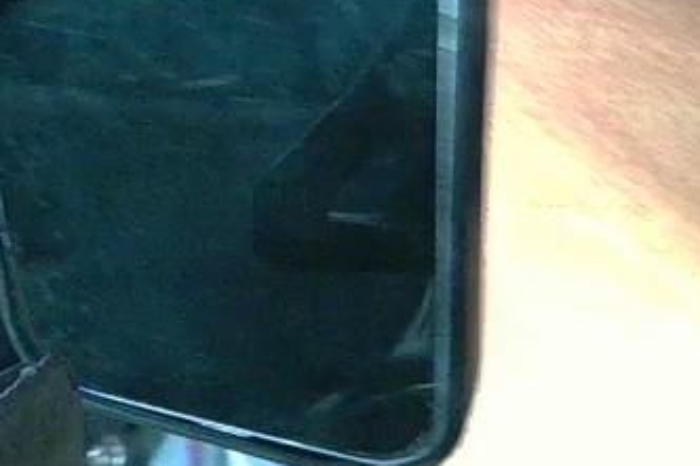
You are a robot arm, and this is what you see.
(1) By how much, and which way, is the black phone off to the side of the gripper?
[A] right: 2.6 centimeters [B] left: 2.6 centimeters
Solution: B
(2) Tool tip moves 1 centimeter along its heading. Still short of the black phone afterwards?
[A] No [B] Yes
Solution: B
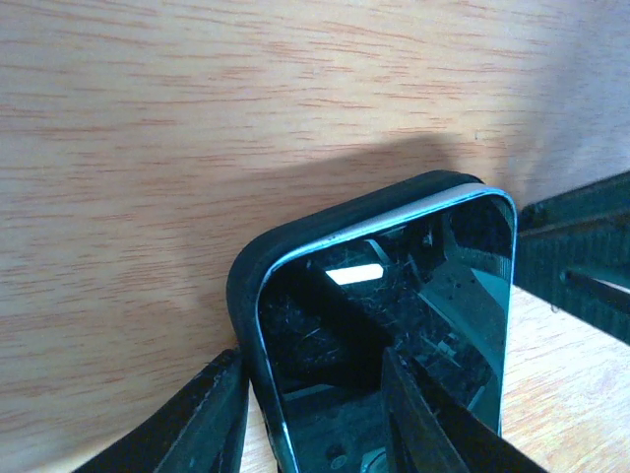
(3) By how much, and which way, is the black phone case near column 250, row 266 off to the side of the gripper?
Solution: left: 1.3 centimeters
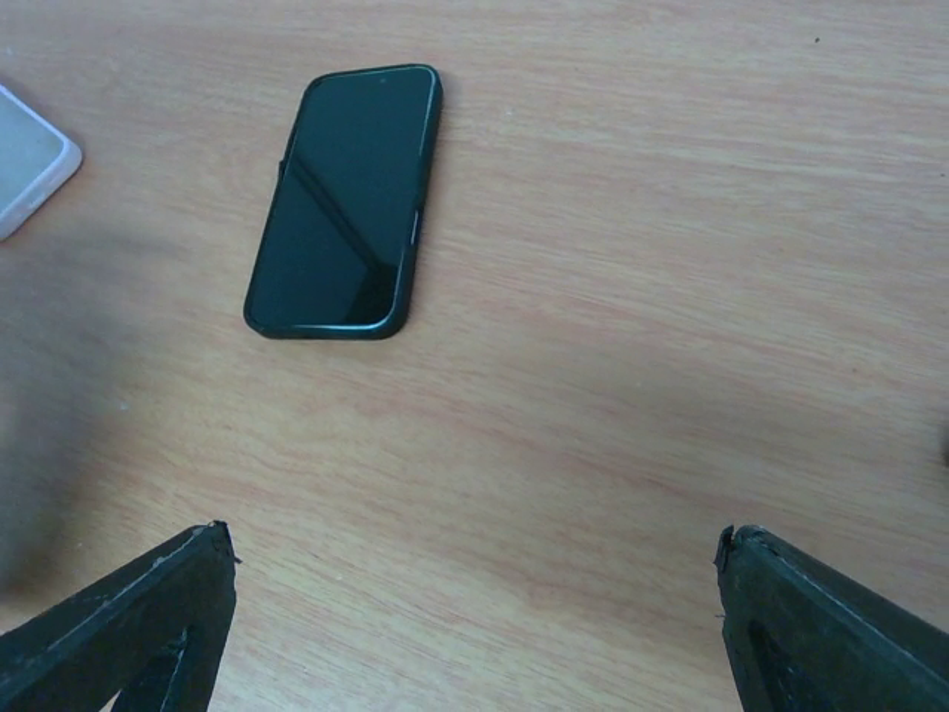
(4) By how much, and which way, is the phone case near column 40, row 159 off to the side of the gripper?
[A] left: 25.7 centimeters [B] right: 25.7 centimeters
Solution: A
